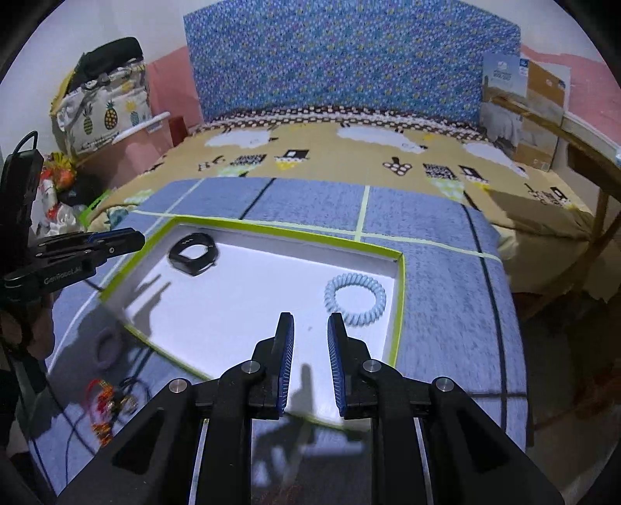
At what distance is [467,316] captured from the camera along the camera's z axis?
182mm

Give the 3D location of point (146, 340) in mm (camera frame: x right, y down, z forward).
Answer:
(-149, 74, 173)

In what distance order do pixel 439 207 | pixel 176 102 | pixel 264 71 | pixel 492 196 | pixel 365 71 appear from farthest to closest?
pixel 176 102 > pixel 264 71 > pixel 365 71 > pixel 492 196 > pixel 439 207

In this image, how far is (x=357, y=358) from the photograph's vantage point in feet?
0.276

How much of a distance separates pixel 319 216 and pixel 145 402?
0.926 ft

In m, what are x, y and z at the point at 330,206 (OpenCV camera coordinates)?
(0.029, -0.074, 0.317)

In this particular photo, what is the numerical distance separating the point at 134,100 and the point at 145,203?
0.843 meters

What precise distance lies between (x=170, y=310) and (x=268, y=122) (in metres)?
1.088

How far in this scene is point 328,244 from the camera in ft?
0.750

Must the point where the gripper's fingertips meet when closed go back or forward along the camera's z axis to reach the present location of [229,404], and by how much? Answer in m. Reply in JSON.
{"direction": "back", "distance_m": 0.071}

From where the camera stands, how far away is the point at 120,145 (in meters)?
0.717

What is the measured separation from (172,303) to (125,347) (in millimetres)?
74

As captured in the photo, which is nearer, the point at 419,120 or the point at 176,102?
the point at 419,120

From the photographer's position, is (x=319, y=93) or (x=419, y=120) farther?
(x=319, y=93)

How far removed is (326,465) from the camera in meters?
0.114

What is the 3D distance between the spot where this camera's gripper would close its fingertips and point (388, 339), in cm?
7.7

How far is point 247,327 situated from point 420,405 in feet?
0.531

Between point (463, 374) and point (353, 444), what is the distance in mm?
101

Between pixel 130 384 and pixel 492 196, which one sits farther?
pixel 492 196

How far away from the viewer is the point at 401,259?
0.663 ft

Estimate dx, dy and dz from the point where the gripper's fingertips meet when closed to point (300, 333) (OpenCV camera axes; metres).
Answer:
(-0.008, 0.023, 0.060)

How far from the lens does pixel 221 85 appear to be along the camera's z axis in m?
1.080

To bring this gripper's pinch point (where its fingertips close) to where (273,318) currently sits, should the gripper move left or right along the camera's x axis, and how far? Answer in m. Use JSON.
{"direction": "left", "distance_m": 0.031}

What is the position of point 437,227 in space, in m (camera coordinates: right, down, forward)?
(0.166, -0.044, 0.276)

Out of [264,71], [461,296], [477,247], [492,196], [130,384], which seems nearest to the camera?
[130,384]

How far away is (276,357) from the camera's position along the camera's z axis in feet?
0.278

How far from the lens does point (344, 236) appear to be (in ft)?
0.894
